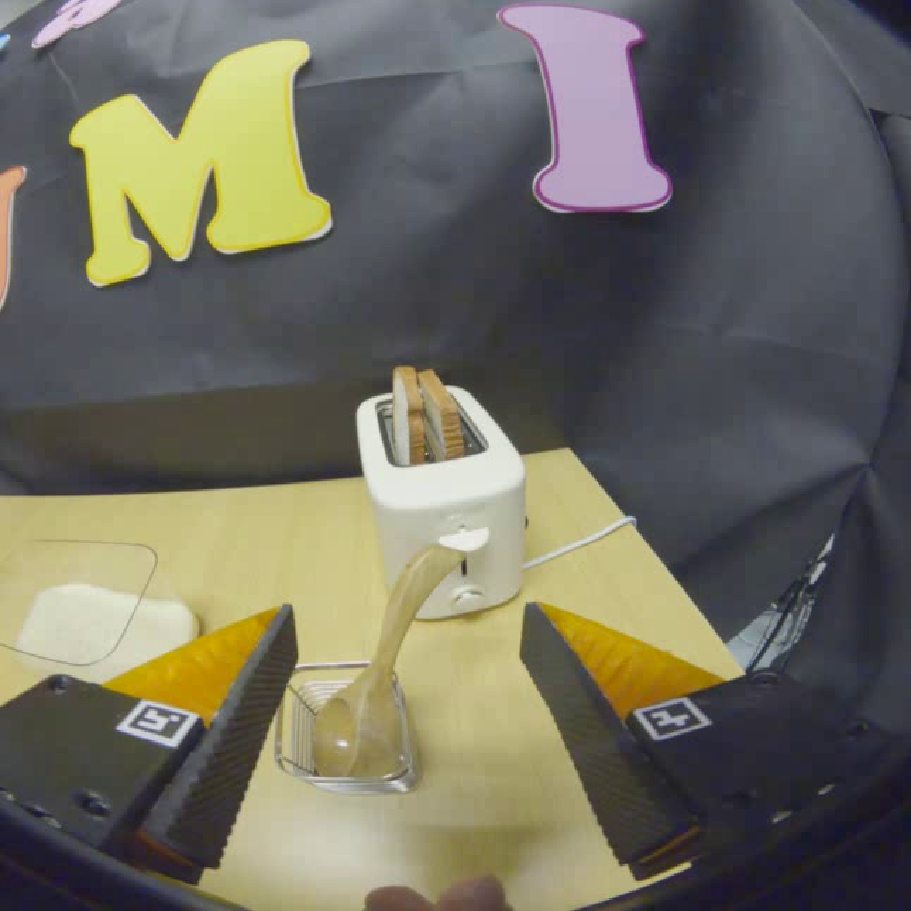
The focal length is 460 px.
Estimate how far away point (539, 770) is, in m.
0.221
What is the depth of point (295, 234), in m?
0.433
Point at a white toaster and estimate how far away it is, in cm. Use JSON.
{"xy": [446, 516], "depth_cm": 31.6}
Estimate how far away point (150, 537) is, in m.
0.546
